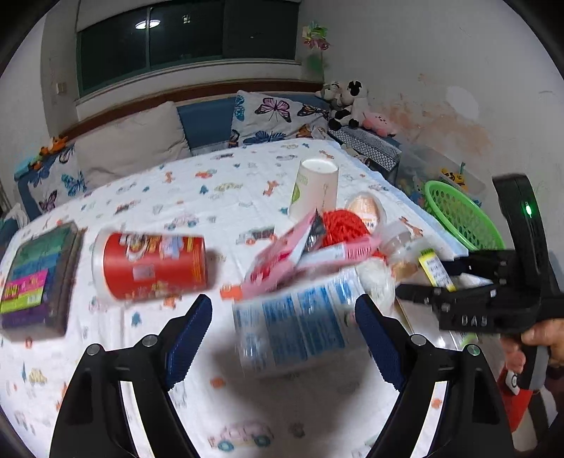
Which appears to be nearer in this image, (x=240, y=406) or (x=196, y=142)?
(x=240, y=406)

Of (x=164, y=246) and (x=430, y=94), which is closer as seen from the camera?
(x=164, y=246)

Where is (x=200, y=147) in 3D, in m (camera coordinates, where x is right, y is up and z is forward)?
(-0.453, 0.517, 1.072)

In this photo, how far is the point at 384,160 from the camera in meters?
1.006

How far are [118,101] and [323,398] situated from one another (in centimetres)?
205.9

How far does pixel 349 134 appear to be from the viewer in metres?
1.187

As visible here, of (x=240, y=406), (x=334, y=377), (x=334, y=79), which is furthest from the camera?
(x=334, y=79)

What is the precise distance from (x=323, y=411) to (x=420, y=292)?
0.134 m

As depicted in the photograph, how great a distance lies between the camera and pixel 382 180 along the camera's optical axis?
1.422 ft

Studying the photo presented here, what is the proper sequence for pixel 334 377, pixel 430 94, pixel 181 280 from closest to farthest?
1. pixel 334 377
2. pixel 181 280
3. pixel 430 94

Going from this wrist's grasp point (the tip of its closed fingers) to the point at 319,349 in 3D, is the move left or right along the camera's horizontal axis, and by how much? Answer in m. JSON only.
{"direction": "right", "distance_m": 0.027}

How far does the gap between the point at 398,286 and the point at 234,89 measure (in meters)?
1.552

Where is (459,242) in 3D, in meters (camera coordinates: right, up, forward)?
(0.321, -0.005, 0.293)

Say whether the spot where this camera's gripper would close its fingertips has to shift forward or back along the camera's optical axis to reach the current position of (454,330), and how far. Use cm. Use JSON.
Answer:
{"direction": "back", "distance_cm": 2.2}

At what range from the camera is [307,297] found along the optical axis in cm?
16.4

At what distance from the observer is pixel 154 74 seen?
1120 millimetres

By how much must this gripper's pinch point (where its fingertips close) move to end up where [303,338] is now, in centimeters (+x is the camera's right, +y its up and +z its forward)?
(1.6, -3.7, 1.5)

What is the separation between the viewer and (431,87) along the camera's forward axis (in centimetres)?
73.1

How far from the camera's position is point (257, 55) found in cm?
144.5

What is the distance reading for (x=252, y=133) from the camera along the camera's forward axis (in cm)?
106.0

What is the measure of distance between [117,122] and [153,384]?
1.228 metres

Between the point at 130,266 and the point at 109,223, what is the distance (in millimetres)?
219

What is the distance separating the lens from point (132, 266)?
0.548ft

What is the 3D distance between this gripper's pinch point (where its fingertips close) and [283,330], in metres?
0.039

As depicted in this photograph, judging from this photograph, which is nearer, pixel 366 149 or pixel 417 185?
pixel 417 185

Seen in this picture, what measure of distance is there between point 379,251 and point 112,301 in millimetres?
289

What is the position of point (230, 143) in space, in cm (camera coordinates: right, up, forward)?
(-28.7, 53.8, 110.6)
